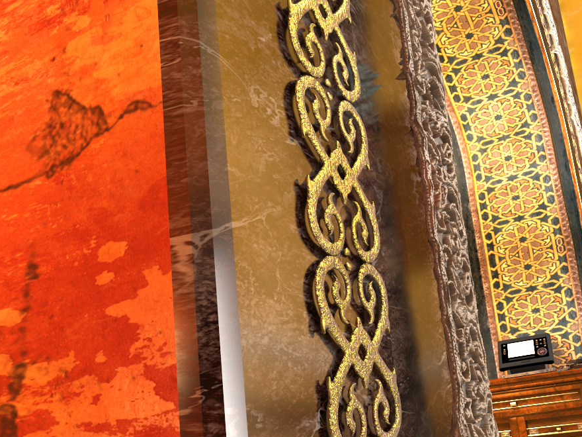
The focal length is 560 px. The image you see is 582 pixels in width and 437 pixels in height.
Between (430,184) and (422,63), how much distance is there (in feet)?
1.07

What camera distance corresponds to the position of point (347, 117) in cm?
120

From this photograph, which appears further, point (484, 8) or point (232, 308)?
point (484, 8)

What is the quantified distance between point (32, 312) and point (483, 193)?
4592 millimetres

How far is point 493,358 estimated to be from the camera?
184 inches

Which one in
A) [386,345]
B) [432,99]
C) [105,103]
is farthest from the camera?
[432,99]

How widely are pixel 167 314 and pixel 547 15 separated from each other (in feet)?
14.9

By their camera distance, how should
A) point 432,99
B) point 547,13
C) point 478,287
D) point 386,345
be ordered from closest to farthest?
1. point 386,345
2. point 432,99
3. point 547,13
4. point 478,287

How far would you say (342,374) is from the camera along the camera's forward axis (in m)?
0.93

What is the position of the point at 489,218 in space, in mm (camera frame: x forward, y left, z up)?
(4930, -1780, 9)

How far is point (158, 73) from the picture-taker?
88 centimetres

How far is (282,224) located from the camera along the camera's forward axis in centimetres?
92

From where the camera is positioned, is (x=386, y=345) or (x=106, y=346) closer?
(x=106, y=346)

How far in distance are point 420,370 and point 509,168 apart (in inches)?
163

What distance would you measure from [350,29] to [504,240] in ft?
13.0

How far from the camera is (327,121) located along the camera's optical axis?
1.09 meters

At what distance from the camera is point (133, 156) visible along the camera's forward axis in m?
0.88

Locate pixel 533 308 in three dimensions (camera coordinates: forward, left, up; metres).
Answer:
(4.53, -2.07, -0.77)

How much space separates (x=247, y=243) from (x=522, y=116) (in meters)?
4.61

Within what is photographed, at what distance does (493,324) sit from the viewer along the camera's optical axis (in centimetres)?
472

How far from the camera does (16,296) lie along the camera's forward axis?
987mm

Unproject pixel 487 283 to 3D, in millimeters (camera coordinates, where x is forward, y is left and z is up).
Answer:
(4825, -1750, -574)

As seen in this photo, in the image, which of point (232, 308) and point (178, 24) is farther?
point (178, 24)
